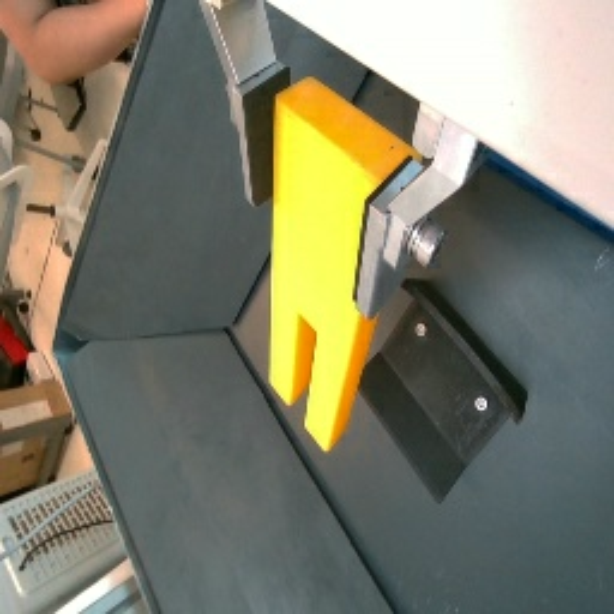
(1) In this picture, how far from the camera is the surface at x=193, y=447?
Solution: roughly 47.2 cm
(2) How far back from the surface at x=444, y=166 is the surface at x=37, y=392 along the optical axis?
Solution: roughly 211.2 cm
(3) depth of the surface at x=49, y=101
Solution: roughly 241.8 cm
